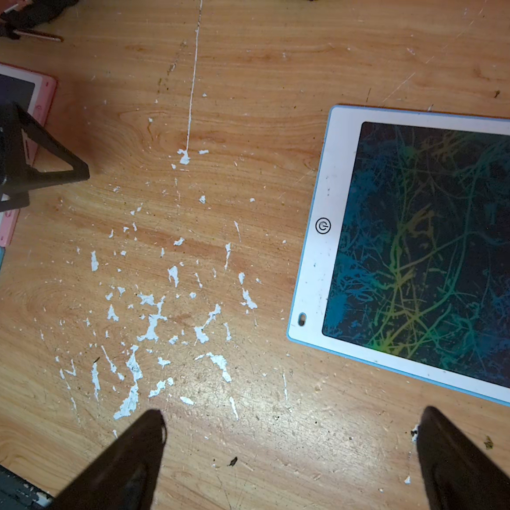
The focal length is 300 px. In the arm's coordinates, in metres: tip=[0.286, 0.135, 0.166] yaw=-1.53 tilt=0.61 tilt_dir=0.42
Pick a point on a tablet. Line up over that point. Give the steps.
Tablet: pixel (509, 260)
Spot straight below the gripper: (341, 345)
Error right in the picture ~ 0.121 m
Error up in the picture ~ 0.061 m
Picture right, in the arm's axes = (cos(yaw), sin(yaw)) = (cos(-1.53), sin(-1.53)) = (0.041, -0.999)
Picture up, in the arm's axes = (-sin(yaw), cos(yaw)) = (0.999, 0.041)
Move = error right * picture right + error up * picture up = 0.121 * (0.041, -0.999) + 0.061 * (0.999, 0.041) = (0.066, -0.118) m
New position = tip + move = (0.286, 0.135) + (0.066, -0.118) = (0.352, 0.017) m
Length of the move = sqrt(0.066**2 + (-0.118)**2) = 0.135 m
Lined up before moving (within 0.02 m)? 0.135 >= 0.02, so no
